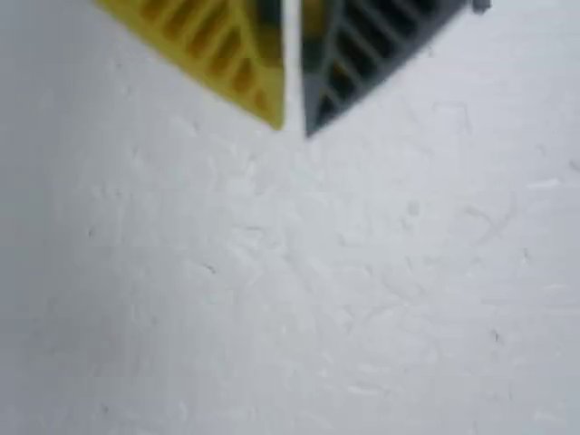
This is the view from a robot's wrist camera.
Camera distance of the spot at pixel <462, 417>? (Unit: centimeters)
Looks like 26.3 cm.

